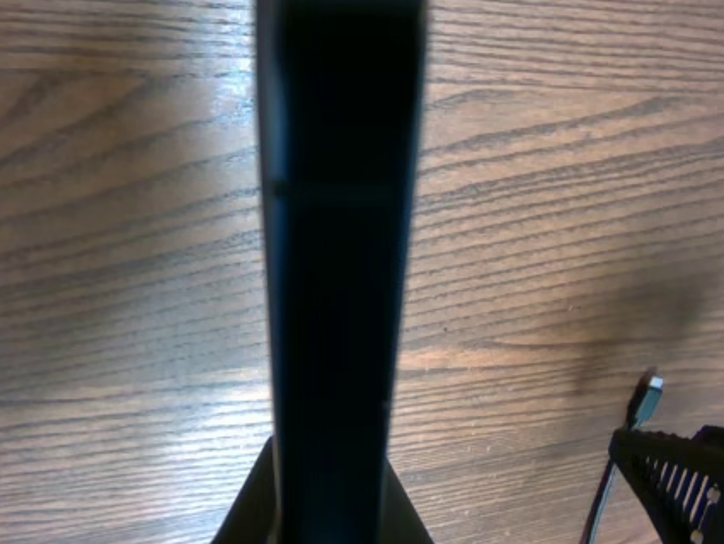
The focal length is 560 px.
The surface at (x=435, y=147) and the surface at (x=629, y=23): distance (metres)?
=> 0.106 m
From this vantage point, how far off is the surface at (x=629, y=23) (metres)?
=> 0.250 m
What's the z-distance of the surface at (x=564, y=46) from the camera (metres)?
=> 0.243 m
How far back from the lens is the surface at (x=241, y=311) (metres)?
=> 0.232 m
